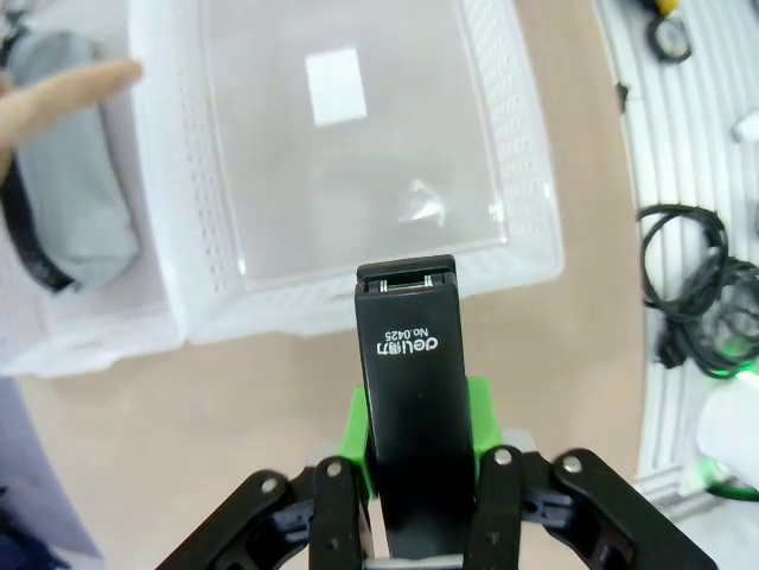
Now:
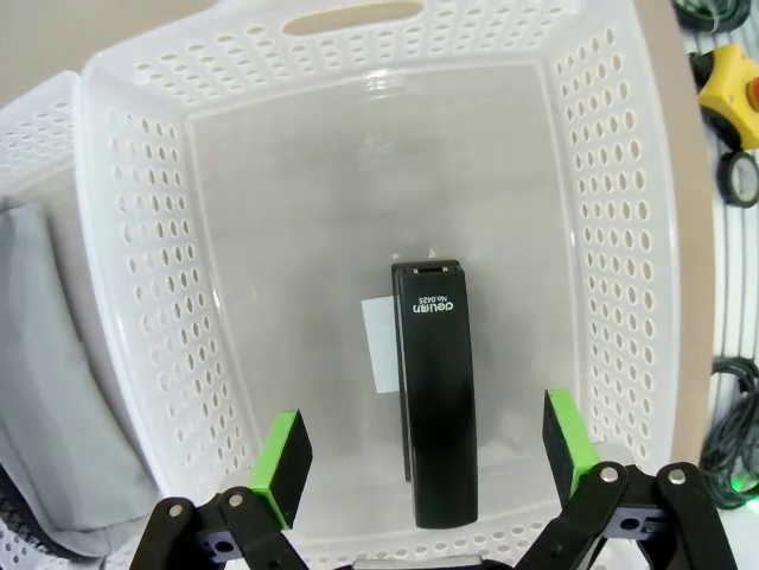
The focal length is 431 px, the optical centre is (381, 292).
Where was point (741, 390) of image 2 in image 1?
[709, 243]
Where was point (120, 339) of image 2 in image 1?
[139, 50]
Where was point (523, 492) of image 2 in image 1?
[449, 224]
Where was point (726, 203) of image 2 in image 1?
[660, 59]
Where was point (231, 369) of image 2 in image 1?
[211, 120]
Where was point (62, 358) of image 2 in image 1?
[87, 131]
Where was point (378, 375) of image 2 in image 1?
[317, 112]
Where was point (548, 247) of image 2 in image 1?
[440, 20]
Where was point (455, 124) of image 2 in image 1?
out of view
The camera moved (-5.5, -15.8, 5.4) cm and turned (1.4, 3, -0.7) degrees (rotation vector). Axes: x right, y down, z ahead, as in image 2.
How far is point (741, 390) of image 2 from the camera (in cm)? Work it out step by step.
Match in image 1: (709, 243)
Lens distortion: too large to triangulate
Depth ~ 36.8 cm
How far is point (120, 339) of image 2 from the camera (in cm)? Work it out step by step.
Match in image 1: (139, 50)
Lens distortion: too large to triangulate
Depth ~ 14.0 cm
